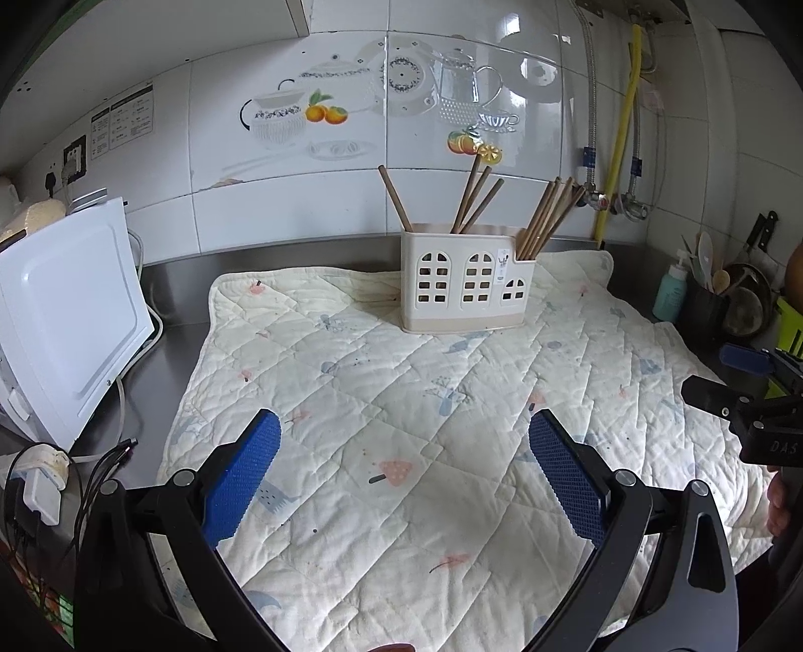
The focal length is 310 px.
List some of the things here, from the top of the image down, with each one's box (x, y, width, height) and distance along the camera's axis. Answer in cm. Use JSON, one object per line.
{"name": "yellow gas hose", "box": [594, 24, 48, 222], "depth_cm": 47.9}
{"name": "wooden chopstick", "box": [525, 177, 49, 82], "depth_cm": 34.5}
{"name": "wooden chopstick", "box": [517, 178, 43, 82], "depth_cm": 35.4}
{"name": "white utensil holder", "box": [401, 224, 134, 110], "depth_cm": 40.5}
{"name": "white quilted mat", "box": [159, 252, 611, 400], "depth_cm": 21.6}

